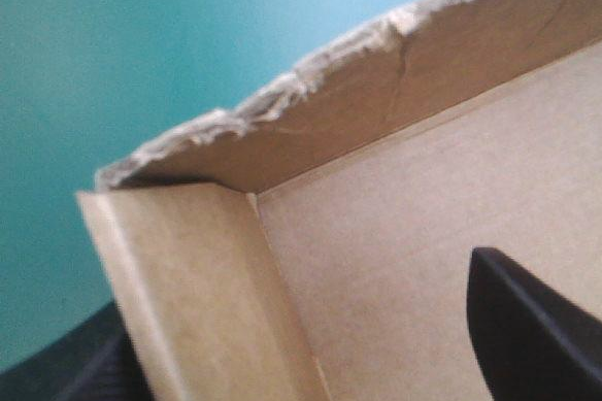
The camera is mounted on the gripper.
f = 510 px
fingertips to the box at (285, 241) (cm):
6
